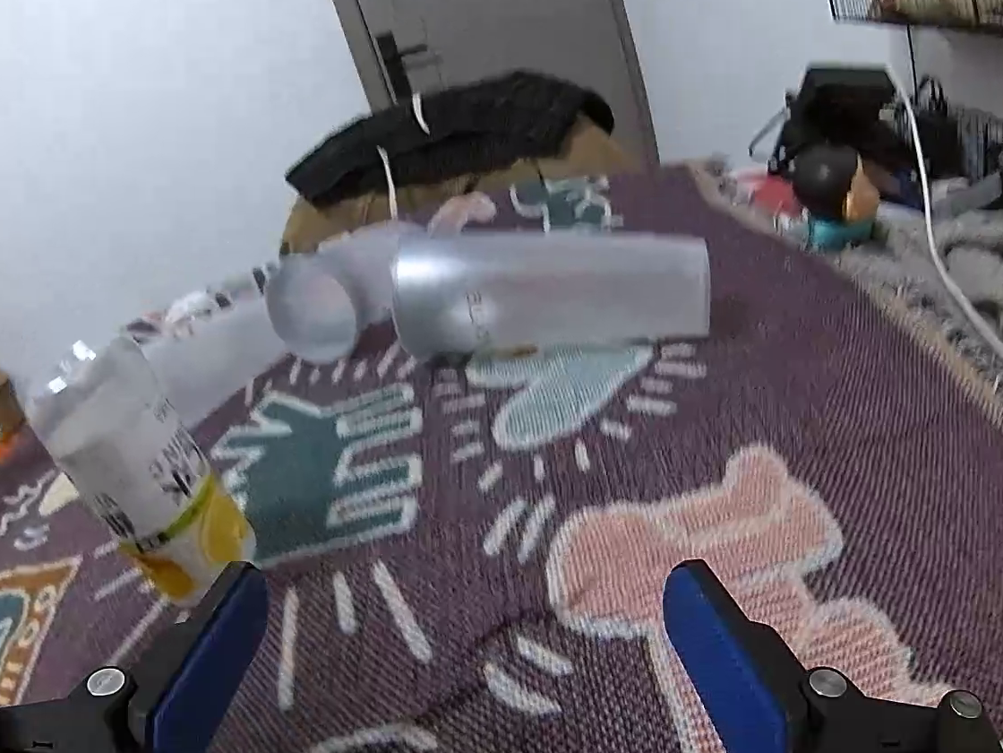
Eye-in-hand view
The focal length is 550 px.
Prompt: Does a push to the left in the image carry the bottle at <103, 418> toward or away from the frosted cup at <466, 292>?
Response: away from

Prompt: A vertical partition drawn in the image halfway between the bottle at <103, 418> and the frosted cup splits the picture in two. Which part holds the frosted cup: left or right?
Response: right

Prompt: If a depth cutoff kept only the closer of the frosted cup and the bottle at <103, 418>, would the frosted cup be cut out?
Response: yes

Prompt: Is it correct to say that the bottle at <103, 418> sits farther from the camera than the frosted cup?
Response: no

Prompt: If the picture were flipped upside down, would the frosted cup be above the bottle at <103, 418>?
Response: no

